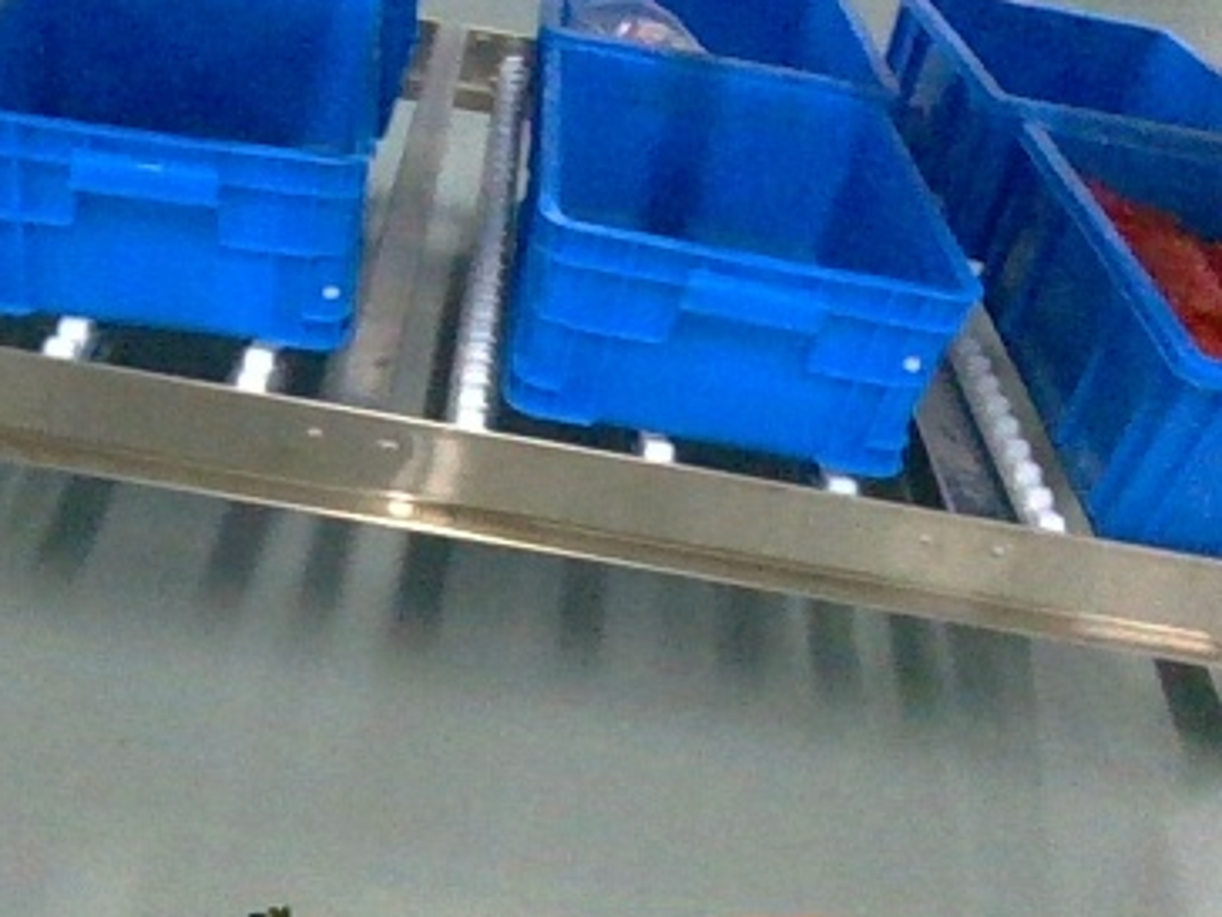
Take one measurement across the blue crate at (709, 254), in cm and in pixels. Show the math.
Real size ≈ 32.3 cm
Edge pixels: (526, 221), (972, 302)
Apparent size = sqrt((972 - 526)^2 + (302 - 221)^2) = 453 px
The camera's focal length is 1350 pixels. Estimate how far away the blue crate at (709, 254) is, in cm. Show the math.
Distance = focal length * real size / apparent size = 1350 * 32.3 / 453 = 96.3 cm
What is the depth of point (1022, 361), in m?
1.25
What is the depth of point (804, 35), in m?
1.64
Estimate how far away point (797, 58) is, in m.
1.63
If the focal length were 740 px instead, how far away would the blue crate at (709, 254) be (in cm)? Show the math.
Distance = focal length * real size / apparent size = 740 * 32.3 / 453 = 52.8 cm
